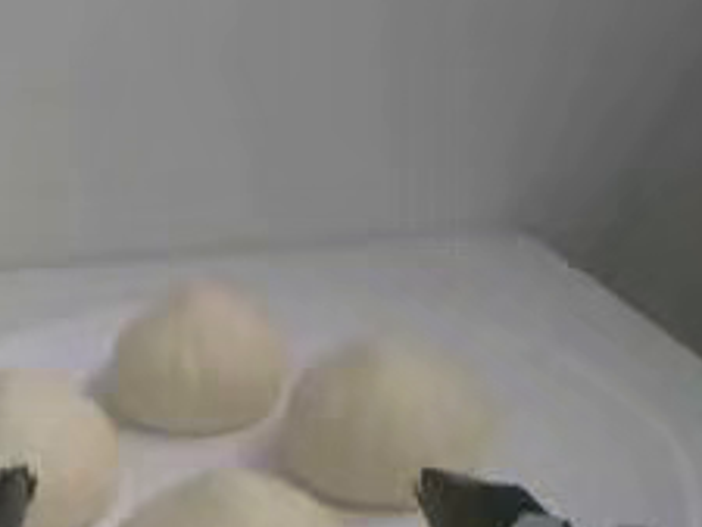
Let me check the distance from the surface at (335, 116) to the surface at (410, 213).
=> Around 8.6 cm, point to point.
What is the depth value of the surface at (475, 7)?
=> Maybe 66.0 cm.
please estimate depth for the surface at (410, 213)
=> 70.0 cm, roughly.
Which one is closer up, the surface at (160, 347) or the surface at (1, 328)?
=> Going with the surface at (160, 347).
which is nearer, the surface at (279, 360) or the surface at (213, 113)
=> The surface at (279, 360) is in front.
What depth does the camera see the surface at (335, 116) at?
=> 66.4 cm or so.
